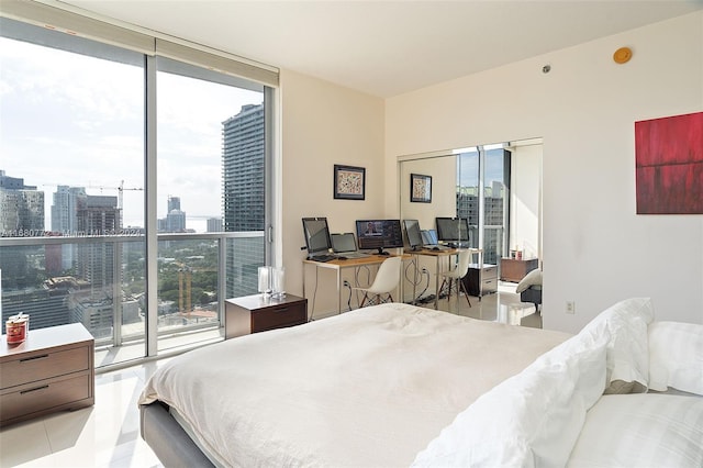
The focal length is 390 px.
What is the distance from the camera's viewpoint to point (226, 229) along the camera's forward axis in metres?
3.78

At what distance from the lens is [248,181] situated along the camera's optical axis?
3.96 metres

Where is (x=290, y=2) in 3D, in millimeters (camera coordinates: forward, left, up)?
(2715, 423, 1604)

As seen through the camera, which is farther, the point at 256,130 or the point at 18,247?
the point at 256,130

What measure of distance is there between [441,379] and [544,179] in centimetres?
278

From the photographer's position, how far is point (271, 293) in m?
3.41

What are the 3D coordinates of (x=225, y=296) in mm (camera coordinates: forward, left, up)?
(3785, 1217, -600)

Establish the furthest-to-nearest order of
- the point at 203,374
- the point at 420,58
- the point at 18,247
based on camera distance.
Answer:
1. the point at 420,58
2. the point at 18,247
3. the point at 203,374

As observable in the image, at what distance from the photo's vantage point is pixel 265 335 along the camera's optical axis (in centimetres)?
194

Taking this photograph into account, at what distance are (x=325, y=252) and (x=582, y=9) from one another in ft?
10.0

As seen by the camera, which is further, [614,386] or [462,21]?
[462,21]

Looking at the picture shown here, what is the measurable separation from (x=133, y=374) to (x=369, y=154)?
3.35 metres

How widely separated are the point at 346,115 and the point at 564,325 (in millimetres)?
3134

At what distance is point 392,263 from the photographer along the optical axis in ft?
13.3

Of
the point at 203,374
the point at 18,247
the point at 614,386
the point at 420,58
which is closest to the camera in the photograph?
the point at 614,386

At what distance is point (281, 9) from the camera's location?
9.18 feet

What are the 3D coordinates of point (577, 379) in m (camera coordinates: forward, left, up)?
(1.03, -0.59, -0.38)

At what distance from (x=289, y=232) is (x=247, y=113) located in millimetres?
1273

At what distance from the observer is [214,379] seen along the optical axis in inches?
56.7

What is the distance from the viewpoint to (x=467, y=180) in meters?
4.17

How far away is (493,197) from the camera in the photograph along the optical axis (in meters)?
3.97

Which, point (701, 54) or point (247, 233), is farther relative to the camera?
point (247, 233)

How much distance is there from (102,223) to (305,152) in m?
2.01
